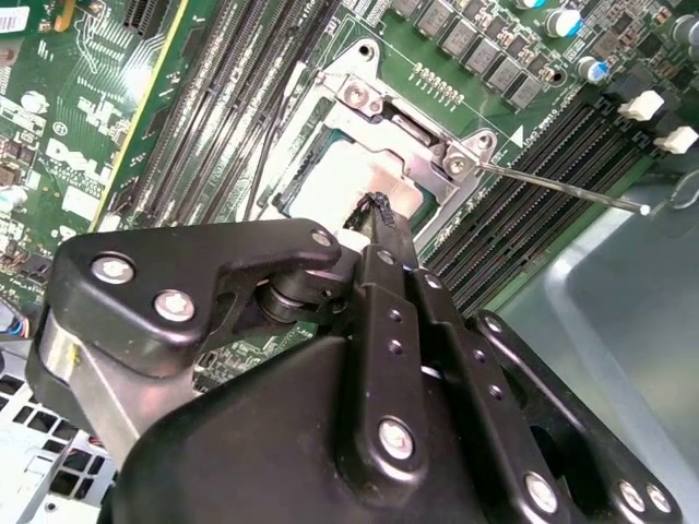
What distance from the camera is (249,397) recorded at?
69 millimetres

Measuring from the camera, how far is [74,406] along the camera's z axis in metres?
0.080

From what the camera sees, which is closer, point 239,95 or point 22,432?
point 239,95

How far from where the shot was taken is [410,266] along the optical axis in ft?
0.448

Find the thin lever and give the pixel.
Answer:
(557, 186)

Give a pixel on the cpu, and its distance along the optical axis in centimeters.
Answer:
[340, 180], 17.0 centimeters

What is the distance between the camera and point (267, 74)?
0.506 ft

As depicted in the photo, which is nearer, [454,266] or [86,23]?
[86,23]

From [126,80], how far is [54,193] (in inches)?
2.46

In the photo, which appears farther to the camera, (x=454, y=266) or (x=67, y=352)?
(x=454, y=266)

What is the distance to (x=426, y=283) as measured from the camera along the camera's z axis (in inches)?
4.99

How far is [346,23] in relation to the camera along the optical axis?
0.481 feet

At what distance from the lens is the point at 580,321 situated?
0.562 ft

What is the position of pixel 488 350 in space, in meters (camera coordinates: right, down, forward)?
(0.033, 0.022, 0.102)

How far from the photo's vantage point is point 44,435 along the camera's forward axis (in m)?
0.237

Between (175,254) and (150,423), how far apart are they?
32mm

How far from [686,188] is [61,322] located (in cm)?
19.5

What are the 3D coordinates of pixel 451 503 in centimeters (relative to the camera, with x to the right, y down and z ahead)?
(1.6, 3.9, 6.7)

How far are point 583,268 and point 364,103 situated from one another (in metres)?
0.116
